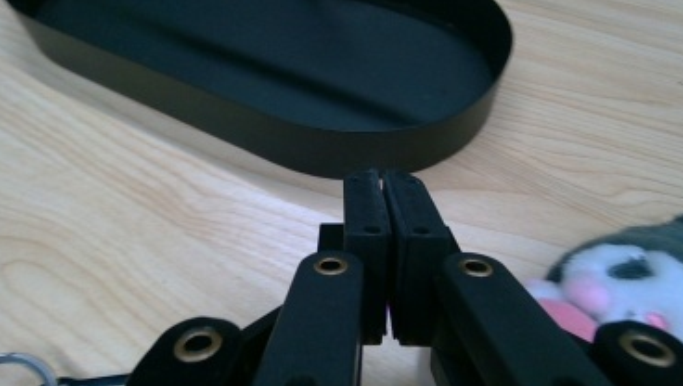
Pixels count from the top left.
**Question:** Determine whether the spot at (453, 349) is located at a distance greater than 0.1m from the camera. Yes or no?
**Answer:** no

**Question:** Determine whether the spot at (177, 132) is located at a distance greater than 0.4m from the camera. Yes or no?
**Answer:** no

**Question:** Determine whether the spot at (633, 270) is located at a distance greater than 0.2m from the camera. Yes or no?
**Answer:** no

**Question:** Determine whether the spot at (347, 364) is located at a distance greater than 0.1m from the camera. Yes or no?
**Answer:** no

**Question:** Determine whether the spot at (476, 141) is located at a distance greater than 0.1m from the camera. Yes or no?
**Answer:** yes

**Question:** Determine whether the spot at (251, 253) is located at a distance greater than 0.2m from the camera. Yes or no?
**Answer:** no

